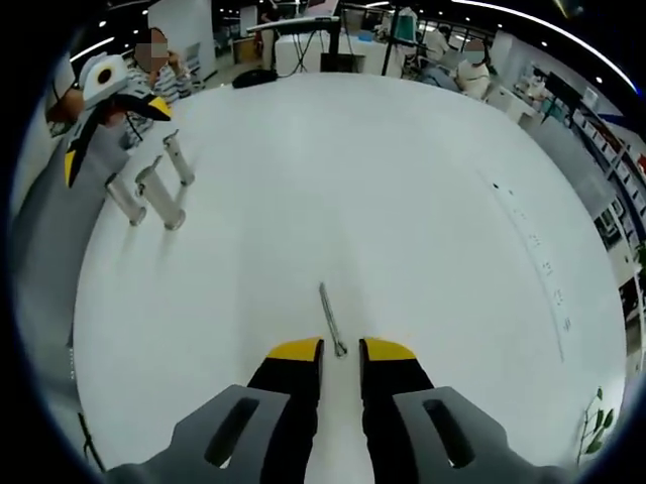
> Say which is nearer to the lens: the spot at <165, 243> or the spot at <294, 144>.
the spot at <165, 243>
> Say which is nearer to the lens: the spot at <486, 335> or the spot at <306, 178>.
the spot at <486, 335>
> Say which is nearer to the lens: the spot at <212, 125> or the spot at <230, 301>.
the spot at <230, 301>
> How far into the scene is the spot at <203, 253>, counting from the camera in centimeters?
15.3 cm
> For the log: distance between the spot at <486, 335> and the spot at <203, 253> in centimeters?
24.3 cm
